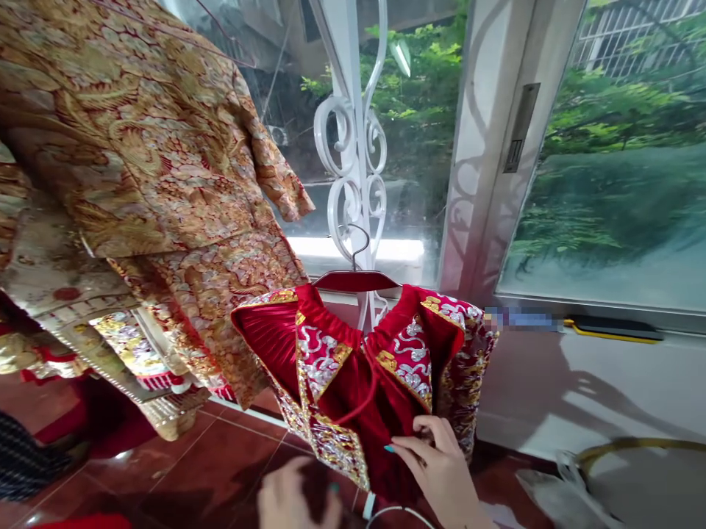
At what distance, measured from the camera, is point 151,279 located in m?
0.392

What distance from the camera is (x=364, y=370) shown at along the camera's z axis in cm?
35.1

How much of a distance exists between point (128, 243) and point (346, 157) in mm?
345

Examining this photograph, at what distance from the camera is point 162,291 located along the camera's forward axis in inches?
16.15

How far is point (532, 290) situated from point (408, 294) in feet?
1.774

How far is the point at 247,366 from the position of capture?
1.966 feet

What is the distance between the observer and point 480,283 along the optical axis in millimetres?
678

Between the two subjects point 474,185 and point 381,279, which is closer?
point 381,279

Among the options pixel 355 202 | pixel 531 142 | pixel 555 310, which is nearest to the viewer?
pixel 355 202

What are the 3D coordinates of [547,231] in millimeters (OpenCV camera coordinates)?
(1709, -386, 2080)

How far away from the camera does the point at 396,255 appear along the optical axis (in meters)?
1.410

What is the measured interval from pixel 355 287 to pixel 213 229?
0.304 metres

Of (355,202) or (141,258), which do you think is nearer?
(355,202)

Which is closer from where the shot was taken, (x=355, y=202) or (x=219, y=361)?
(x=355, y=202)

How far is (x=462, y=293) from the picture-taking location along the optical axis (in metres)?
0.731

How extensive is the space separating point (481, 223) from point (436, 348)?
403 mm

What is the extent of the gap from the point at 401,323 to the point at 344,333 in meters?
0.088

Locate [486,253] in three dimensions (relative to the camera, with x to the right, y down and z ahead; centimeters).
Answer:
(34.9, -4.0, 61.8)

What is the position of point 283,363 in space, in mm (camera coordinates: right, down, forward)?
(-128, 241, 436)

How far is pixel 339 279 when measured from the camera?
13.26 inches

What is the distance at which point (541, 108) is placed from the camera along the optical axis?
415mm

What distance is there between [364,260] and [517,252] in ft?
6.156

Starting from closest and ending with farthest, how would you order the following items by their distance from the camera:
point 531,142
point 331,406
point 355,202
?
point 355,202 → point 331,406 → point 531,142
